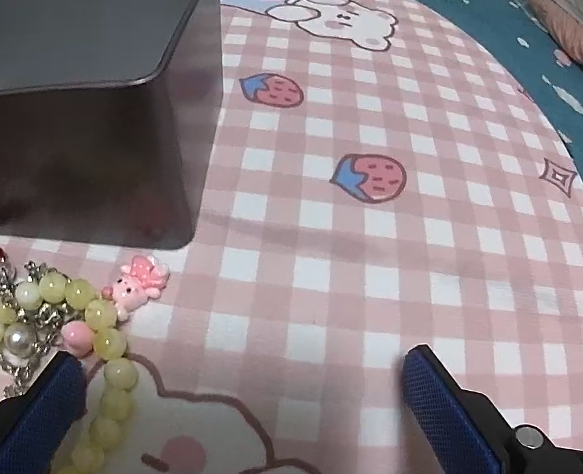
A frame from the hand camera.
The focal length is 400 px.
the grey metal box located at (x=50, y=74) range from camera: 17.1 centimeters
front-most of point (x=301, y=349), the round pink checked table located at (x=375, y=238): point (x=301, y=349)
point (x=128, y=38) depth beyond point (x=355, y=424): 4.9 centimeters
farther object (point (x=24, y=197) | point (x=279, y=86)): point (x=279, y=86)
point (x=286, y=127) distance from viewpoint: 17.3 centimeters
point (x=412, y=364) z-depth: 10.9 centimeters
